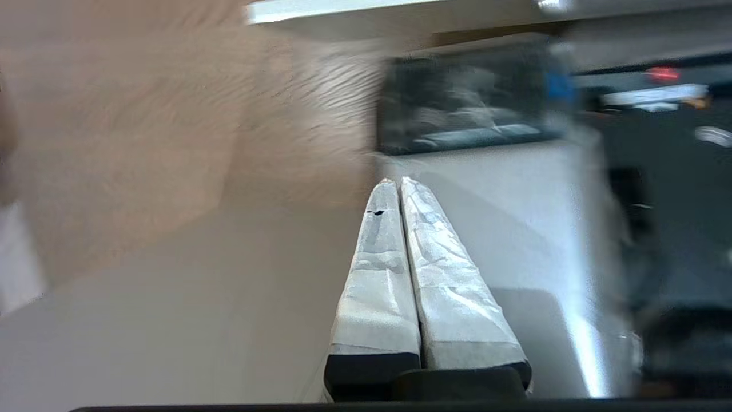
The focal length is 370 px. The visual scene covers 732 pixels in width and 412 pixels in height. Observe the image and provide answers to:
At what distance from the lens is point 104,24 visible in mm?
891

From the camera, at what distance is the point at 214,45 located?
0.841 m
